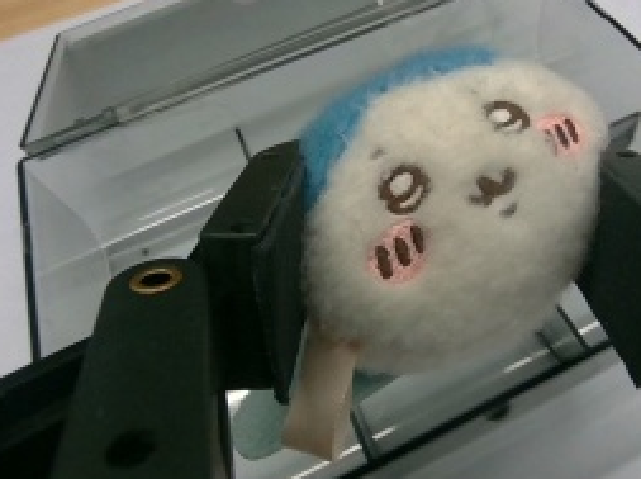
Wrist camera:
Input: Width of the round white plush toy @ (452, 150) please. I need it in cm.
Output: 4.4
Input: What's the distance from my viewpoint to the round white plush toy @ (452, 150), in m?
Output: 0.078
